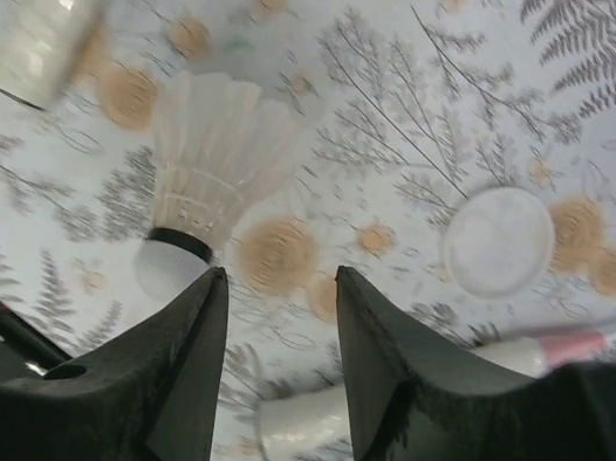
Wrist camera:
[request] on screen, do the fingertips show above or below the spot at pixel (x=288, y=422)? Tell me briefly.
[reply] The fingertips appear above the spot at pixel (x=288, y=422) in the image.
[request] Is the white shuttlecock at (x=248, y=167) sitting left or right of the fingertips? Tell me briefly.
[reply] Left, I think.
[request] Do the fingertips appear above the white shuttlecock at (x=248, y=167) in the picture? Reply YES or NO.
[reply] NO.
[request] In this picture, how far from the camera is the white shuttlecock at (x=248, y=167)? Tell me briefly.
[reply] Looks like 20.7cm.
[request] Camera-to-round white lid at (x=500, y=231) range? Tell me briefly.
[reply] 28.4cm from the camera.
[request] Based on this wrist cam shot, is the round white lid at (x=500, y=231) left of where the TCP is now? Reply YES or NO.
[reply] NO
